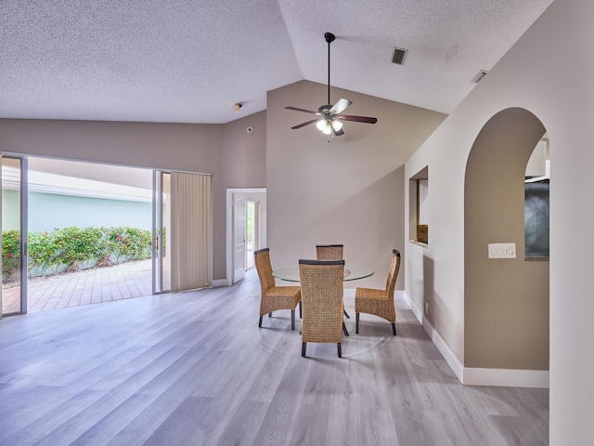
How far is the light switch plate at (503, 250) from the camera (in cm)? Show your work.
Opposite edges: (488, 250), (516, 250)
True size: about 22.1 cm
Size in pixels = 516 - 488 = 28 px
Focal length: about 280 px
Depth = focal length * true size / size in pixels = 280 * 22.1 / 28 = 221.0 cm
